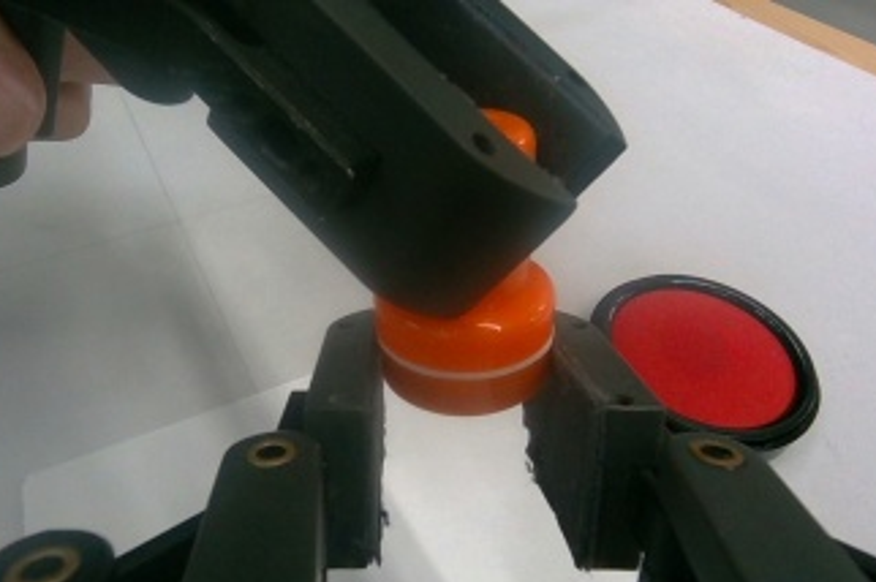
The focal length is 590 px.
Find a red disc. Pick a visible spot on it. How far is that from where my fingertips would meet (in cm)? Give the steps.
Where the fingertips would meet: at (451, 360), depth ≈ 11.2 cm
Red disc: at (708, 357), depth ≈ 18.1 cm
Ahead = object depth - fingertip depth = 18.1 - 11.2 = 6.9 cm
Right of the fingertips ≈ 8.5 cm
Down from the fingertips ≈ 0.3 cm
Straight-line distance = sqrt(ahead^2 + right^2 + down^2) = sqrt(6.9^2 + 8.5^2 + 0.3^2) = 11.0 cm
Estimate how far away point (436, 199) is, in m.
0.088
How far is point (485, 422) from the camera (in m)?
0.177
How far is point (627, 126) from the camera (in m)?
0.290
